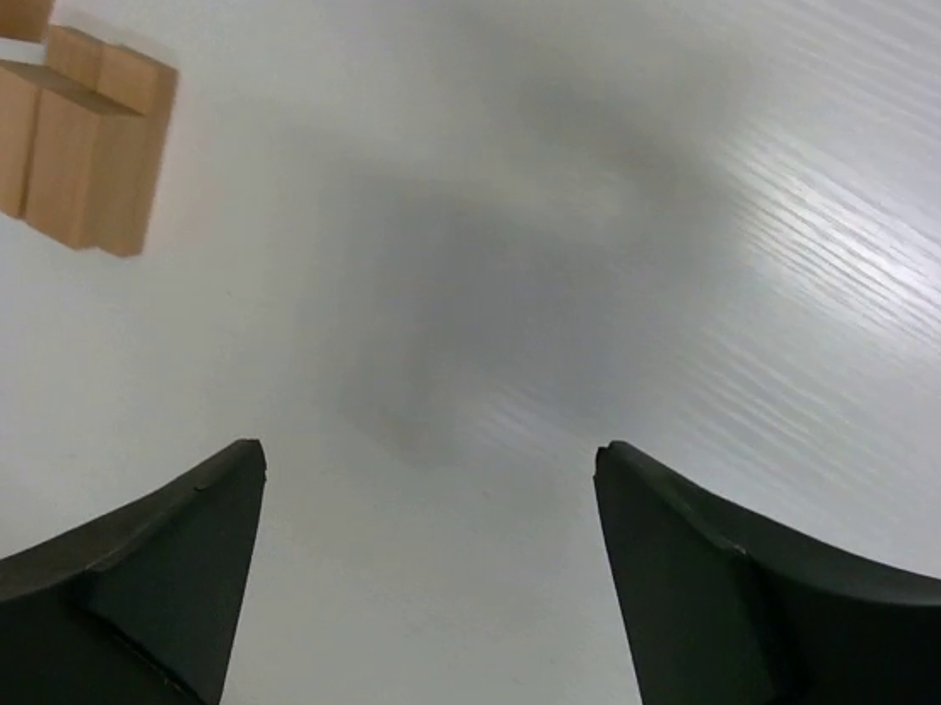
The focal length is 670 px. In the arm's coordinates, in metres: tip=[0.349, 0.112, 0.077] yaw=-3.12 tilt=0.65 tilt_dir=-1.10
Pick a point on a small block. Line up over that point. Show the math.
Small block: at (75, 53)
Spot straight below the gripper: (515, 348)
Gap right in the picture ≈ -0.164 m
Gap up in the picture ≈ 0.104 m
Picture right, in the arm's axes = (cos(yaw), sin(yaw)) = (cos(-3.12), sin(-3.12)) = (-1.000, -0.022)
Picture up, in the arm's axes = (-sin(yaw), cos(yaw)) = (0.022, -1.000)
Move = gap right * picture right + gap up * picture up = -0.164 * (-1.000, -0.022) + 0.104 * (0.022, -1.000) = (0.166, -0.100) m
New position = tip + move = (0.349, 0.112) + (0.166, -0.100) = (0.515, 0.012) m
Distance to move = sqrt(0.166^2 + (-0.100)^2) = 0.194 m
Lined up before moving (within 0.02 m)? 0.194 >= 0.02, so no
